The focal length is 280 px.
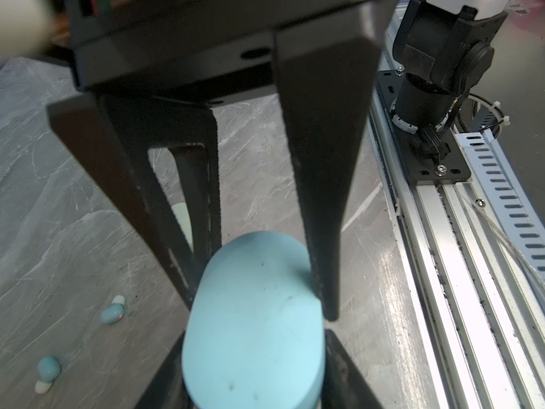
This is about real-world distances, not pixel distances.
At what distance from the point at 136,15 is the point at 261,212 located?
0.284m

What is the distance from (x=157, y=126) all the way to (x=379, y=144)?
35.6 centimetres

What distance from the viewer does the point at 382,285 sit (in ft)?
0.960

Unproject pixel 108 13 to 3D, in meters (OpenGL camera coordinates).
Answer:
(-0.038, 0.041, -0.060)

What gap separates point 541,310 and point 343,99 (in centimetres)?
33.3

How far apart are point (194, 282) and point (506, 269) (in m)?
0.324

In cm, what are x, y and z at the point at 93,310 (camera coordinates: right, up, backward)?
(-18.8, -10.2, -29.3)

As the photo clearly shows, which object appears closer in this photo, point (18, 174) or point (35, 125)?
point (18, 174)

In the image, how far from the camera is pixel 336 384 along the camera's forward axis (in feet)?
0.257

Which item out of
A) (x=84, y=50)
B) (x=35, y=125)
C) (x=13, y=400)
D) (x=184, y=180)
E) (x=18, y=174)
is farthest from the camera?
(x=35, y=125)

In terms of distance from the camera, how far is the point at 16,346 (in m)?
0.279

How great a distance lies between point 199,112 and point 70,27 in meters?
0.053

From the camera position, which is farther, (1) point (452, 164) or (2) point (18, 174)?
(2) point (18, 174)

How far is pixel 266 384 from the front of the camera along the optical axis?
0.074m

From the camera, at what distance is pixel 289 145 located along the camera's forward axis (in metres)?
0.065

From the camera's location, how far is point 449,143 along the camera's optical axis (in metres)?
0.366

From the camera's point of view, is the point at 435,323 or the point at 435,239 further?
the point at 435,239

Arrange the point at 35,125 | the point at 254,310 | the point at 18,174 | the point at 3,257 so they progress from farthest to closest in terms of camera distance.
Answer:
the point at 35,125 > the point at 18,174 > the point at 3,257 > the point at 254,310

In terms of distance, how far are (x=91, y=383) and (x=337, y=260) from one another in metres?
0.293

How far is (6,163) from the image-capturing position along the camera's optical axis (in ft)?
1.333

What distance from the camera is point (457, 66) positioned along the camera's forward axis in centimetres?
27.6

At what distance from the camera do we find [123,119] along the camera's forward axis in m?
0.074

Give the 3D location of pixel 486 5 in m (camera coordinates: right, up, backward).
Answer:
(0.179, 0.157, -0.236)
